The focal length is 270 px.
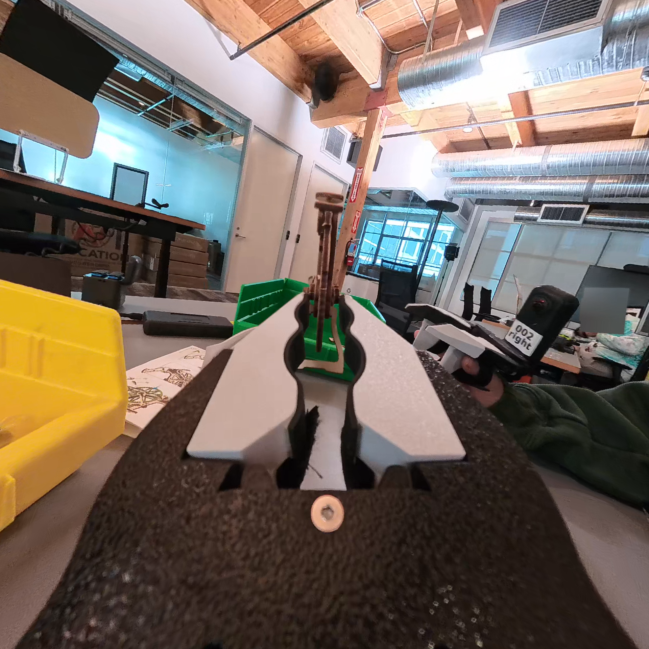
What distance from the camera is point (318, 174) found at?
479.1 cm

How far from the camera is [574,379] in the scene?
166.1 centimetres

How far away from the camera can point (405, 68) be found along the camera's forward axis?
255.2 centimetres

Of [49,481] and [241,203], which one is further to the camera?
[241,203]

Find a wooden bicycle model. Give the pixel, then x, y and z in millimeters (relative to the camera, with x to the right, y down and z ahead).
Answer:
[325, 267], at (0, -27, 130)

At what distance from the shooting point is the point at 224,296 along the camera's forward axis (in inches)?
158.81

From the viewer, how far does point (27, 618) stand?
0.349 feet

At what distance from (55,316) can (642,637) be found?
0.388 meters

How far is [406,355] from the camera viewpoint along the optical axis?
0.093m

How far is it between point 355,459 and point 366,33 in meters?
4.332

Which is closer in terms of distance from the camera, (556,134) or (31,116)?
(31,116)

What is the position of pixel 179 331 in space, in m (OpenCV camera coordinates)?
(-0.218, 0.010, 0.410)

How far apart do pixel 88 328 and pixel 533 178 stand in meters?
6.015

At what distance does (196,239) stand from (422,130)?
3582 mm

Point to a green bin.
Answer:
(267, 305)

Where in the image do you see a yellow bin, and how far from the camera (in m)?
(52, 368), 0.164 m

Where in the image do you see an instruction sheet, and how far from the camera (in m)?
(165, 376), 0.281 m

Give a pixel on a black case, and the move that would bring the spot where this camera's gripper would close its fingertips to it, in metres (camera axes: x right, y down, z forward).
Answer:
(186,323), offset (-0.211, 0.013, 0.263)

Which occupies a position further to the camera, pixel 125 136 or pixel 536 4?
pixel 125 136

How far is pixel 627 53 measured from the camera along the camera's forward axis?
5.773 feet

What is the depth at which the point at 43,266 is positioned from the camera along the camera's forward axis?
41.4cm

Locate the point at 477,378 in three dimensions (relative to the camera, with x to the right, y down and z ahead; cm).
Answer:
(17.2, 6.0, 30.7)
